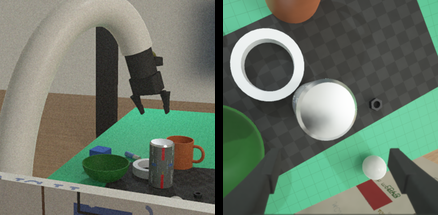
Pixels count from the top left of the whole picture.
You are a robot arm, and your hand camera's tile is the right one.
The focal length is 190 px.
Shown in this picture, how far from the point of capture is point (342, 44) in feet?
1.052

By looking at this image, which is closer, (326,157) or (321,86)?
(321,86)

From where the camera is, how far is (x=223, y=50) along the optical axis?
11.00 inches

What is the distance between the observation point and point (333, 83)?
0.198m

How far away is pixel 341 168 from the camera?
34.2 cm

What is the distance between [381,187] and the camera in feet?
2.837

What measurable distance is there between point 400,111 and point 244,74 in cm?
27.1

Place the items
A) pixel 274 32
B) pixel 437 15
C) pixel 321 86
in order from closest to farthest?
pixel 321 86, pixel 274 32, pixel 437 15

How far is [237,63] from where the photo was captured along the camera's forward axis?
26.4 centimetres

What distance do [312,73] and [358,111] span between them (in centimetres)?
10.2

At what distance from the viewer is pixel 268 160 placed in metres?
0.105

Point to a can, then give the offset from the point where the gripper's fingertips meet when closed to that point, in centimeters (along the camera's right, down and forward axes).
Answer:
[324,109], offset (-0.8, -3.0, 7.7)

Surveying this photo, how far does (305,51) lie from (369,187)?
76.9 centimetres

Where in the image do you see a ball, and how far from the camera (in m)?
(374, 167), 0.315 m

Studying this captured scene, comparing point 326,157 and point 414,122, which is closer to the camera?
point 326,157

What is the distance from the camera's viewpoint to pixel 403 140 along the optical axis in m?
0.364

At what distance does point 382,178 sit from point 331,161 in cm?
67.9

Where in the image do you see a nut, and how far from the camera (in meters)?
(378, 105), 0.340 meters

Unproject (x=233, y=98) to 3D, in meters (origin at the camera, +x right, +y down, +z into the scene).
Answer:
(-0.150, -0.014, 0.289)

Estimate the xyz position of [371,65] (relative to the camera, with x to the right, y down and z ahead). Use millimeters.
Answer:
(71, -72, 336)
